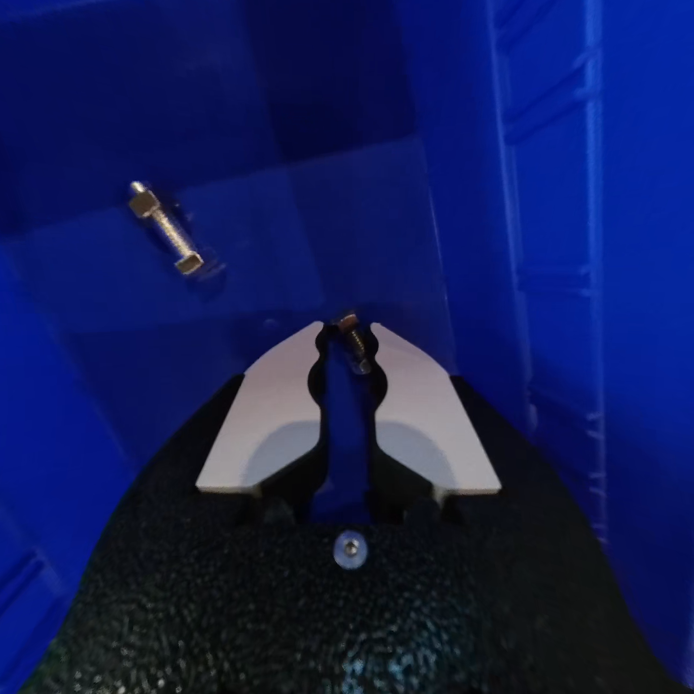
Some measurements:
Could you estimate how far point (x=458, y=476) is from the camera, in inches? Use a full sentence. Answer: Seen from the camera, point (x=458, y=476) lies at a depth of 2.6 in.
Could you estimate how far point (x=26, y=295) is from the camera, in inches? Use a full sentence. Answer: Seen from the camera, point (x=26, y=295) lies at a depth of 4.9 in.
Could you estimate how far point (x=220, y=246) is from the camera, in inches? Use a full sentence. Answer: Seen from the camera, point (x=220, y=246) lies at a depth of 5.3 in.
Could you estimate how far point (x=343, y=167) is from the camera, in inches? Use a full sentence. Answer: Seen from the camera, point (x=343, y=167) lies at a depth of 5.2 in.
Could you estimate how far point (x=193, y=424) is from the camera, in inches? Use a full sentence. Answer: Seen from the camera, point (x=193, y=424) lies at a depth of 3.0 in.
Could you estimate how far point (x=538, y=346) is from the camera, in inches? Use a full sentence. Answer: Seen from the camera, point (x=538, y=346) lies at a depth of 4.3 in.
